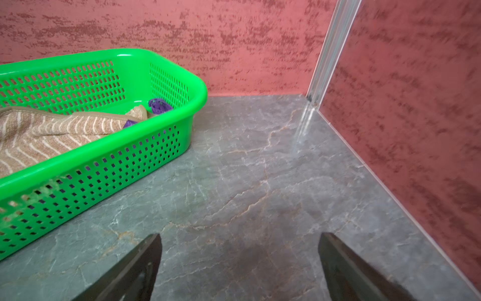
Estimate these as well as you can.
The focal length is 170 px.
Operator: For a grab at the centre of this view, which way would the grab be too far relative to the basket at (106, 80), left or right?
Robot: Right
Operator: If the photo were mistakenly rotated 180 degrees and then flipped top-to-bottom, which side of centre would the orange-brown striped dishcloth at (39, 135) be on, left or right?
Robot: Right
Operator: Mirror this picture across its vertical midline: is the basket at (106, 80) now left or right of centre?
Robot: Right
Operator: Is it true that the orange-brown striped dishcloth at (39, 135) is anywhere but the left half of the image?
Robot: No
